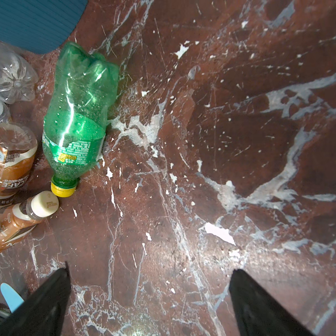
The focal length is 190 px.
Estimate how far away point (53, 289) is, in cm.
7.8
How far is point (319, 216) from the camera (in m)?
0.133
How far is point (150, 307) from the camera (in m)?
0.210
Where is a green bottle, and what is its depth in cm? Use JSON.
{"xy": [77, 117], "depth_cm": 17.3}
